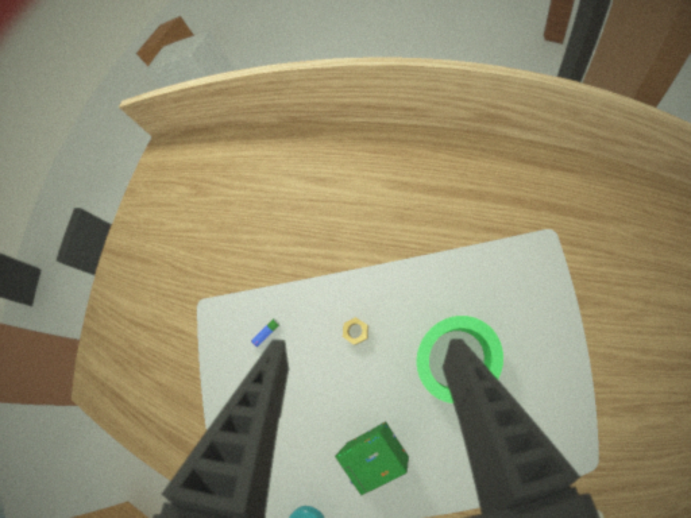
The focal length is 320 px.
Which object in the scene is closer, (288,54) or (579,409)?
(579,409)

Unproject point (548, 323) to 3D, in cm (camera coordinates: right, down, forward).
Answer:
(27.9, 8.8, 36.6)

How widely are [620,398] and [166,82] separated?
242.9 cm

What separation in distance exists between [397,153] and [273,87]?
245mm

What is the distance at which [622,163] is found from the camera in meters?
0.396

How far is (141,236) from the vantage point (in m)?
0.585

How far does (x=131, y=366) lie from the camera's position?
49.6 centimetres

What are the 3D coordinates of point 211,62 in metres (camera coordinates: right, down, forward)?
(-0.808, -1.182, 1.528)

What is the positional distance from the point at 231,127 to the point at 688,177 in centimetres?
96.0

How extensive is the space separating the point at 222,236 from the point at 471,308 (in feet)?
1.384

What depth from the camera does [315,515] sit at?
336mm

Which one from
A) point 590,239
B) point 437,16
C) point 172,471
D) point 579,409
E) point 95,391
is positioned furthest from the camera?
point 437,16

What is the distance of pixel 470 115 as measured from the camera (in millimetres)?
448

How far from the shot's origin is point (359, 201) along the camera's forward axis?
0.485 meters

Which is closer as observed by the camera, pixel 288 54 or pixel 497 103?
pixel 497 103

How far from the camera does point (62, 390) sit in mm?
1112

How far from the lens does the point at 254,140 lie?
0.582 metres
